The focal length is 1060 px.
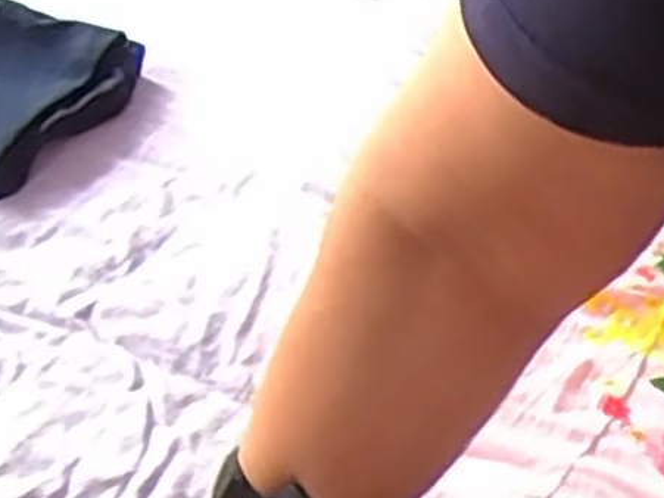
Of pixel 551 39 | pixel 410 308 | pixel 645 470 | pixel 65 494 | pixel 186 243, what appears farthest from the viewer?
pixel 186 243

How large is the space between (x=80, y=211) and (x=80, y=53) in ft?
0.77

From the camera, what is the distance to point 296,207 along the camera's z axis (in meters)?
0.94

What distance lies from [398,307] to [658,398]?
51.1 centimetres

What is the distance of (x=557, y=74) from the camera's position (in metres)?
0.28

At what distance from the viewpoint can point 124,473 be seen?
0.70 metres

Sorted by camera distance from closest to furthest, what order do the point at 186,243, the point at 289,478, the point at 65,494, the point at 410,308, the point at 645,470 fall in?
the point at 410,308 < the point at 289,478 < the point at 65,494 < the point at 645,470 < the point at 186,243

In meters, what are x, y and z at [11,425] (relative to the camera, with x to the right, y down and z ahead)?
(-0.225, 0.123, 0.722)

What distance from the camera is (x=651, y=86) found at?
26.4cm

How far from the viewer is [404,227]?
0.34m

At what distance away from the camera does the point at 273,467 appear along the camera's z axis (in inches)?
15.26

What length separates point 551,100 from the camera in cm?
28.2

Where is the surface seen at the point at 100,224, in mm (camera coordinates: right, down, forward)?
(-199, -21, 901)

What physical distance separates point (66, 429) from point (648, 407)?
1.384 ft

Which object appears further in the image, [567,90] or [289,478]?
[289,478]

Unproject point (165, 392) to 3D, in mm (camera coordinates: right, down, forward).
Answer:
(-121, 105, 762)

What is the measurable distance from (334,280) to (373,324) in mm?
20

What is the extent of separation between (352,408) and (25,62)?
0.81 meters

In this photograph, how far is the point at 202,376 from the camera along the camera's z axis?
0.78 m

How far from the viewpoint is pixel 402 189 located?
1.099ft

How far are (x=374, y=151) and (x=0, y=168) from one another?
681mm

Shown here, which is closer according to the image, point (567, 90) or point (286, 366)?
point (567, 90)

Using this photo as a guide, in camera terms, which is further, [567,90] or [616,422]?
[616,422]
